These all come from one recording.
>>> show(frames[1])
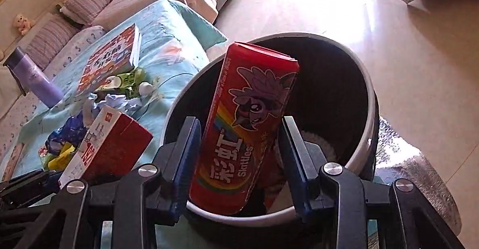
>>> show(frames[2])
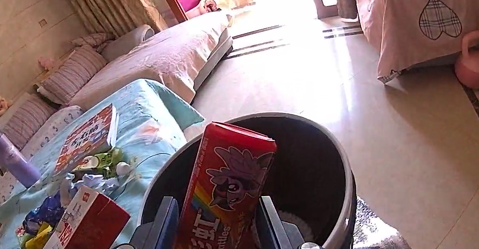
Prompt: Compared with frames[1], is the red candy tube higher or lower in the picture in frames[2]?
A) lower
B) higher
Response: A)

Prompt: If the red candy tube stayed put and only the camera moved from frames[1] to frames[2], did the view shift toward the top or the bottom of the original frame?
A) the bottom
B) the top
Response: B)

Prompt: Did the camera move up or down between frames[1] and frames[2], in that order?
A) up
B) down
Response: A)

